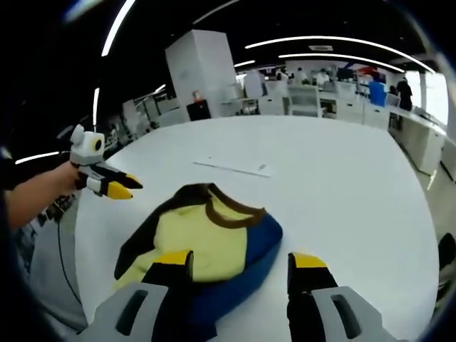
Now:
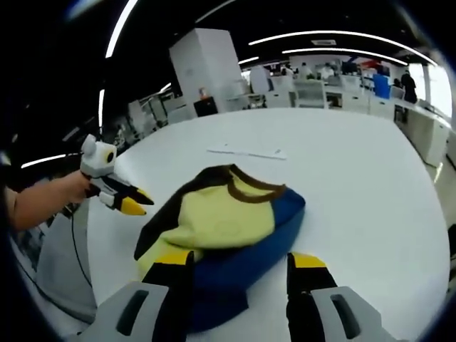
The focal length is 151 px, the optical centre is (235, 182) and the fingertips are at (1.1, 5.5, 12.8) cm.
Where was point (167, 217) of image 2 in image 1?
[142, 239]
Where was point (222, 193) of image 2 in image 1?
[200, 214]
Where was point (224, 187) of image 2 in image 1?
[202, 207]
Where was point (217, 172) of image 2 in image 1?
[195, 191]
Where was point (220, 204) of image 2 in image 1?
[197, 227]
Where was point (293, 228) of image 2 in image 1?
[268, 261]
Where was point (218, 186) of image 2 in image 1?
[196, 205]
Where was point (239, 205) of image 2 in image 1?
[215, 230]
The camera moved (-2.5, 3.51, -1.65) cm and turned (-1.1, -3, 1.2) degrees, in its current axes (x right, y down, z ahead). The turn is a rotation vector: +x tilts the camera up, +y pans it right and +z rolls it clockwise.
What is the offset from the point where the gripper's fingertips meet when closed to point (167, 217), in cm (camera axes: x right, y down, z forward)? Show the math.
Match in image 1: (142, 239)
Lens distortion: too large to triangulate
Depth ≈ 24.3 cm
Right of the camera ≈ -12.1 cm
Down from the camera ≈ 6.3 cm
From the fingertips = (right, down, depth) - fingertips = (-12.1, 6.3, 24.3) - (1.1, 5.5, 12.8) = (-13.2, 0.8, 11.5) cm
Between the fingers? no
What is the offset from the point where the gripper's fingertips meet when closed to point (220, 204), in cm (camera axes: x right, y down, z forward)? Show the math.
Match in image 1: (197, 227)
Lens distortion: too large to triangulate
Depth ≈ 25.7 cm
Right of the camera = (x - centre x) × depth / focal length = (220 - 235) × 25.7 / 151 = -2.6 cm
Down from the camera = (y - centre y) × depth / focal length = (204 - 182) × 25.7 / 151 = 3.7 cm
From the fingertips = (right, down, depth) - fingertips = (-2.6, 3.7, 25.7) - (1.1, 5.5, 12.8) = (-3.7, -1.8, 12.9) cm
Between the fingers? no
